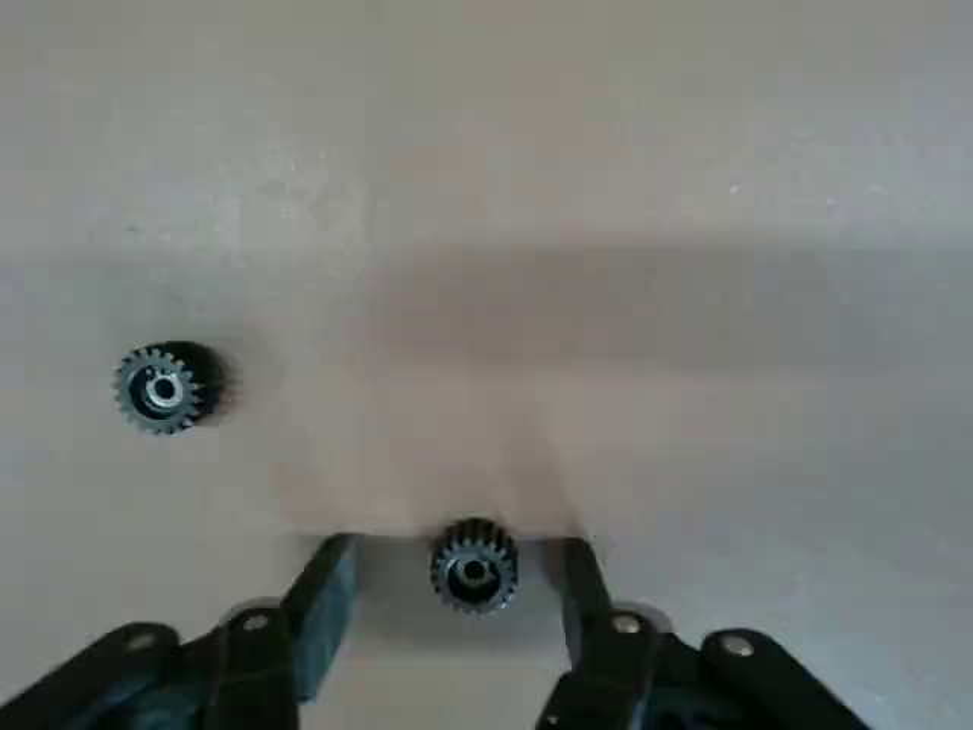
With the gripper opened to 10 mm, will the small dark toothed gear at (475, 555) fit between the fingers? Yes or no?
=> No.
